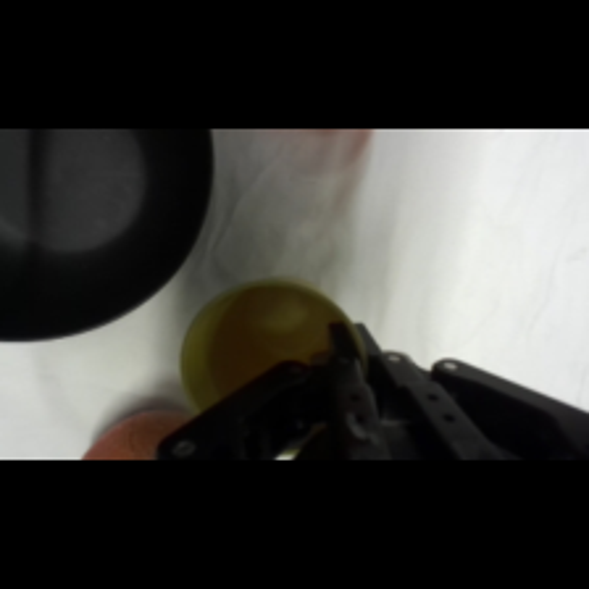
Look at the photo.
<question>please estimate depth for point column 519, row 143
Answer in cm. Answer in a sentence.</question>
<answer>The z-distance from the camera to point column 519, row 143 is 26.7cm.</answer>
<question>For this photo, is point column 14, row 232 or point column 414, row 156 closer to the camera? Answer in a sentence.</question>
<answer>Comparing how far point column 14, row 232 and point column 414, row 156 are from the camera, the nearer is point column 14, row 232.</answer>
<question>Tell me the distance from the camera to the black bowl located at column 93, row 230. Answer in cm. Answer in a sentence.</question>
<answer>The distance from the camera to the black bowl located at column 93, row 230 is 19.9cm.</answer>
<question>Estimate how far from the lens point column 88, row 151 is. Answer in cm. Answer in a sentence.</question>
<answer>The distance between the lens and point column 88, row 151 is 19.3cm.</answer>
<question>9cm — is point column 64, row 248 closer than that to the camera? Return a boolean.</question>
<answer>False</answer>
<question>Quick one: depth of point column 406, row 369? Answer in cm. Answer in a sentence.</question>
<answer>The distance from the camera to point column 406, row 369 comes out to 11.0cm.</answer>
